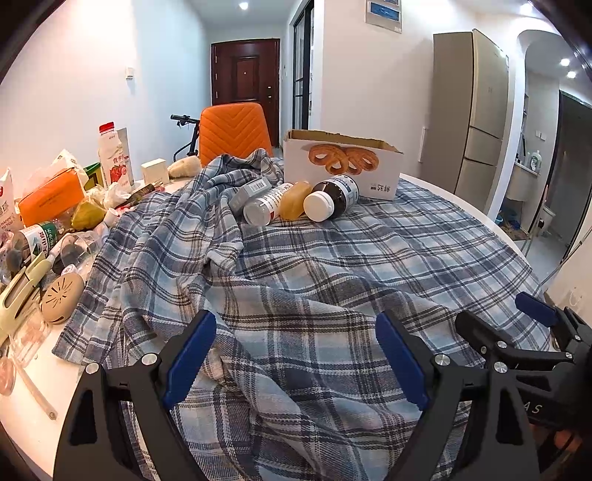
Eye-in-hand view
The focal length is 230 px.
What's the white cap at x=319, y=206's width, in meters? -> 0.040
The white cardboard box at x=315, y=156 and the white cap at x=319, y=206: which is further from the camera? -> white cardboard box
